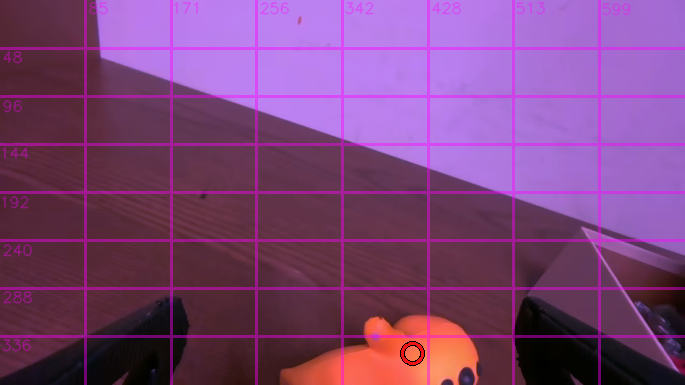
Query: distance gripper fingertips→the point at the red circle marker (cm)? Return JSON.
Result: {"result_cm": 13.5}
